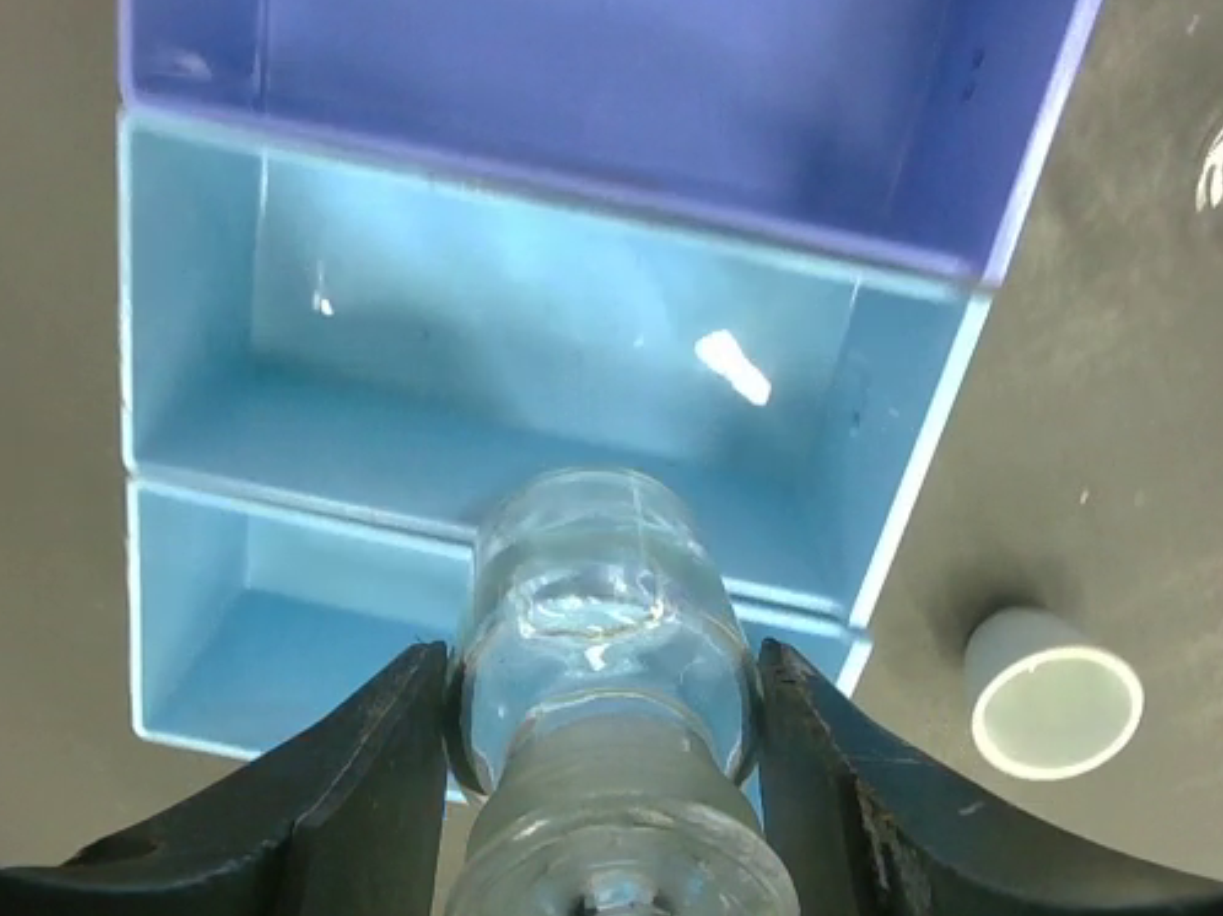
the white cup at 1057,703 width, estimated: 0.05 metres.
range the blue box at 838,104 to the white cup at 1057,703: 0.17 metres.
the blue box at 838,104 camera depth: 0.23 metres.
